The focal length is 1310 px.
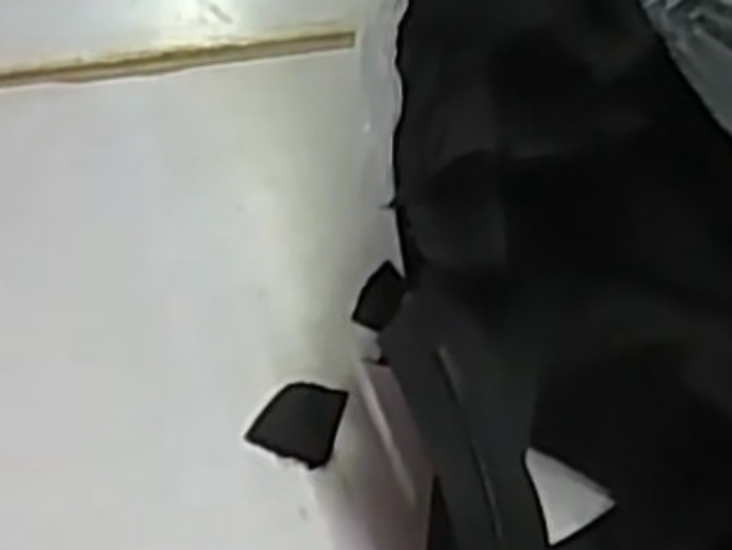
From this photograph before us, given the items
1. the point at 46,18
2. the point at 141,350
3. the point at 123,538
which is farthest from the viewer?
the point at 46,18

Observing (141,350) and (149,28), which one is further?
(149,28)

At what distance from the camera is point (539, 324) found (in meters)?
0.40

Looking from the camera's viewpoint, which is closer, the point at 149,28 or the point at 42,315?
the point at 42,315

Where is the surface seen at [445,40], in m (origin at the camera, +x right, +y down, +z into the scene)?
(0.025, -0.075, 0.417)

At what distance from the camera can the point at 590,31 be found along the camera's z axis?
0.41 meters

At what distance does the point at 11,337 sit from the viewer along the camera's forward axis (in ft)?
1.35

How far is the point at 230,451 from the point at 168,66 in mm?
171

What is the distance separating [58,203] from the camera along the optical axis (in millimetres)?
448

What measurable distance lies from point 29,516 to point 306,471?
0.08 meters

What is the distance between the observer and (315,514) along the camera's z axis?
0.39m

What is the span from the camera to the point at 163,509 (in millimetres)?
382

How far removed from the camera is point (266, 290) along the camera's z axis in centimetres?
43.4

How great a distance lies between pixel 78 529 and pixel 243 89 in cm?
18.4

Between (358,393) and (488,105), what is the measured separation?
9.9cm

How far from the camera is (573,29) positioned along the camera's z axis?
0.41m

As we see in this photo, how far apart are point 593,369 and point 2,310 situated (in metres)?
0.19

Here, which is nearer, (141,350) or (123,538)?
(123,538)

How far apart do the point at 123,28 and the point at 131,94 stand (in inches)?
1.65

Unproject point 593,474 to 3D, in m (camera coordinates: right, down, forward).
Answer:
(0.069, 0.060, 0.401)

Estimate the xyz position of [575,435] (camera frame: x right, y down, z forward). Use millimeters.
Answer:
(63, 48, 397)

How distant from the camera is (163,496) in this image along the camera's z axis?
385 mm

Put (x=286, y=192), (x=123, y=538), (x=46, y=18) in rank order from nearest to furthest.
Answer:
(x=123, y=538) → (x=286, y=192) → (x=46, y=18)
